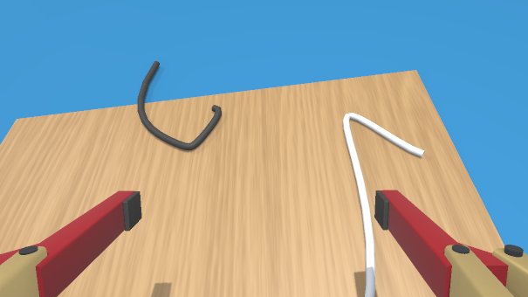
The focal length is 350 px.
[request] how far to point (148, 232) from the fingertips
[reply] About 12.3cm
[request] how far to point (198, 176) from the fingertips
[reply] About 12.5cm
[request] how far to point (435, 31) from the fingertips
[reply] About 30.3cm
